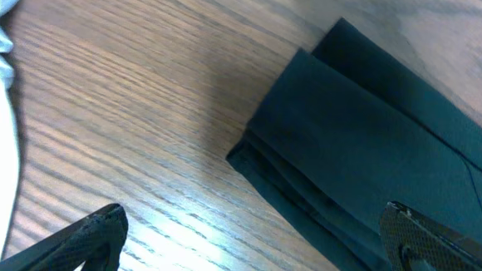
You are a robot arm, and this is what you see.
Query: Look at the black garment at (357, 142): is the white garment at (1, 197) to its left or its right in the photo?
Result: left
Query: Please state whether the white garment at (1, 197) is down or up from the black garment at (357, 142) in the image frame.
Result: down
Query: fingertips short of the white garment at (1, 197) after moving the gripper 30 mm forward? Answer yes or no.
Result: yes
